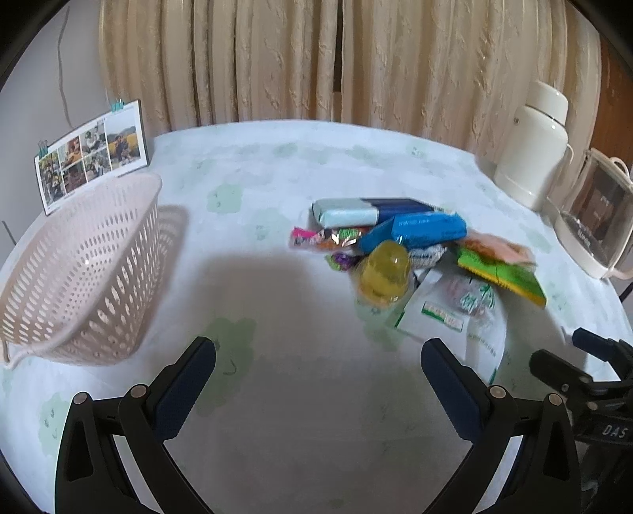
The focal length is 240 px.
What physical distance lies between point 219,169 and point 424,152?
14.53 inches

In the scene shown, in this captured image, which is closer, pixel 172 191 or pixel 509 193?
pixel 172 191

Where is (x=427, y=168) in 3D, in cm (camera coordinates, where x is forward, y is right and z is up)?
(35.5, 18.4, 16.7)

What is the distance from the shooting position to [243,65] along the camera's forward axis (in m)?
0.57

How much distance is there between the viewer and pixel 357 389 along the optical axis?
5.06 inches

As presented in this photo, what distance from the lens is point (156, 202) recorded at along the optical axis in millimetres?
142

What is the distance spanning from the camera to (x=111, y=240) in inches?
6.84

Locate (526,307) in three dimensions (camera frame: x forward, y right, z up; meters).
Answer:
(0.166, 0.198, -0.038)

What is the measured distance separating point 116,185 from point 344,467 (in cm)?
26.9

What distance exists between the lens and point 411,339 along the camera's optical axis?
15.1 cm

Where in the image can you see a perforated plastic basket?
[83, 273]

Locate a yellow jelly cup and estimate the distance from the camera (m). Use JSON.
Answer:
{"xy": [382, 275], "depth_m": 0.150}

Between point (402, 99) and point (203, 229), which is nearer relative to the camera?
point (203, 229)

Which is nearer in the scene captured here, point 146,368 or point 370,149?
point 146,368

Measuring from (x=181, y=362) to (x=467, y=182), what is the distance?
0.44 metres

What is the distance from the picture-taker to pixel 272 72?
66.4 cm

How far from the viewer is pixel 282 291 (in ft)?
0.57

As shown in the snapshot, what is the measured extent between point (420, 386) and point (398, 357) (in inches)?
0.97

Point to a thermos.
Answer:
[532,146]

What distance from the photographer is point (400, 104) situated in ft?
2.39
